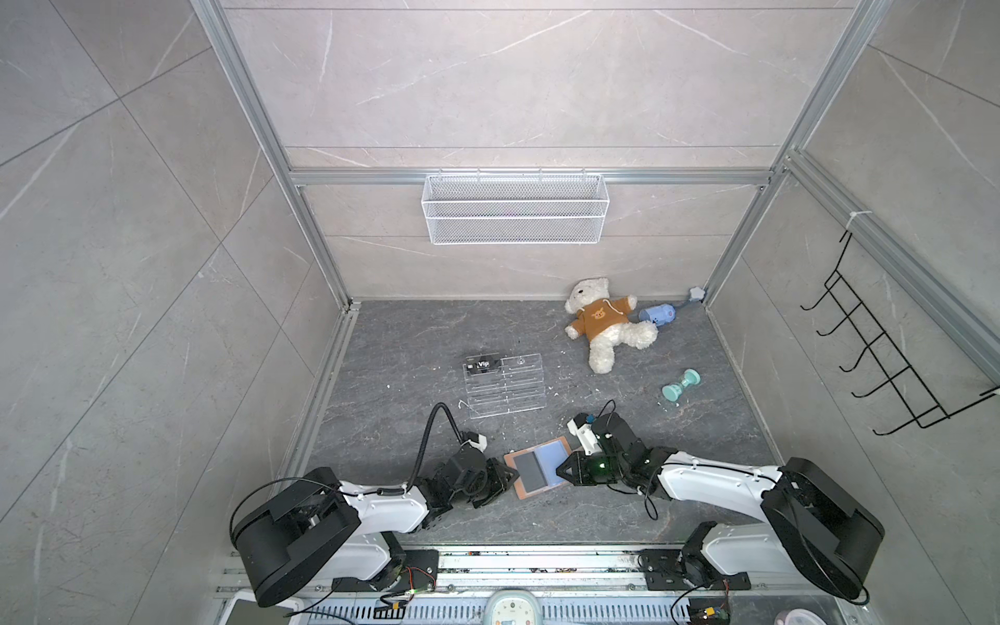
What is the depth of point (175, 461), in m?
0.650
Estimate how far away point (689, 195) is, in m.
0.999
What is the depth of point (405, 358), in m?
1.090
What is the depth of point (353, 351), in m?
1.101
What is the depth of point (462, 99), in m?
0.811
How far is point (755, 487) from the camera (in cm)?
48.5
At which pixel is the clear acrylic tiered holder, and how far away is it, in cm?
(504, 384), 96.9 cm
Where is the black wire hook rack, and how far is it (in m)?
(926, 412), 0.589 m
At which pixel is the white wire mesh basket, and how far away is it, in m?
(557, 213), 0.956 m
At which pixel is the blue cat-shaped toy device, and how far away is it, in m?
(661, 315), 1.138 m
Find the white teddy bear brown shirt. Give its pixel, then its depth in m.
(604, 321), 1.065 m
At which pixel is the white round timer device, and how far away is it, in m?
(507, 606), 0.693 m
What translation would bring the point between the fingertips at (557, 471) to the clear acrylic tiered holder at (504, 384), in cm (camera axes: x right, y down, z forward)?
-12.0, -18.2, 11.3
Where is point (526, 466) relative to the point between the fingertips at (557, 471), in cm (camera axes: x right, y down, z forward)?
-6.8, -0.2, 2.3
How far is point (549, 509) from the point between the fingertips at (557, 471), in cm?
8.1
